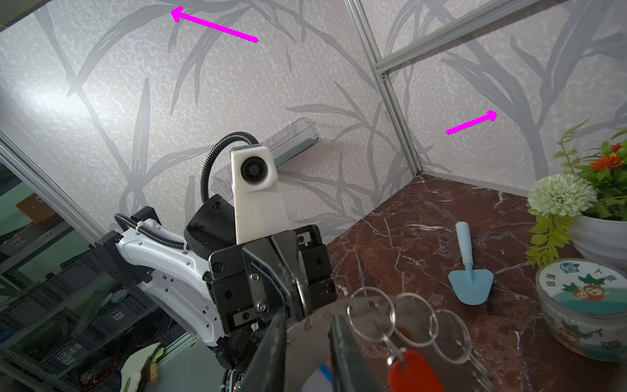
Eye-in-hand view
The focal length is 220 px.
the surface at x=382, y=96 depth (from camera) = 79.7 centimeters
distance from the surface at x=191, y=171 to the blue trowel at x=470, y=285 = 78.0 centimeters
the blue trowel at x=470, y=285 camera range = 43.0 centimeters
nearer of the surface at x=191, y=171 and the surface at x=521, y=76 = The surface at x=521, y=76
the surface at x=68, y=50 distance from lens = 56.8 centimeters
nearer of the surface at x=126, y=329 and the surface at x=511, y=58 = The surface at x=511, y=58
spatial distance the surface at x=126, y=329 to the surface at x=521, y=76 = 276.6 centimeters
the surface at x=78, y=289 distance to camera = 175.6 centimeters
